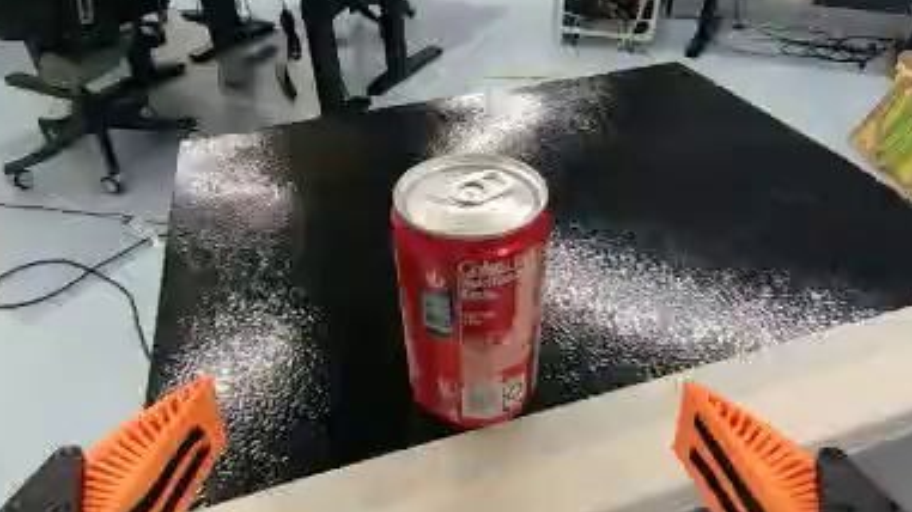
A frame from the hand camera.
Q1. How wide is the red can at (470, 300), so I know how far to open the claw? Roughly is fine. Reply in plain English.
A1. A gripper closing on the red can at (470, 300) needs an opening of about 0.05 metres.

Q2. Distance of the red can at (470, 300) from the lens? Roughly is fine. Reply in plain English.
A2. Judging by eye, the red can at (470, 300) is 0.20 metres from the camera.

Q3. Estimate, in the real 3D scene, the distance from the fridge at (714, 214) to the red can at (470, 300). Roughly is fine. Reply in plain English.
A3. The fridge at (714, 214) and the red can at (470, 300) are 0.24 metres apart.

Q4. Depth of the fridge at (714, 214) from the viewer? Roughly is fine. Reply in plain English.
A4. The fridge at (714, 214) has a depth from the camera of 0.36 metres.

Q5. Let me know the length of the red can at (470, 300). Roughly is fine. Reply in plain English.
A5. Measured end to end, the red can at (470, 300) is approximately 0.11 metres.

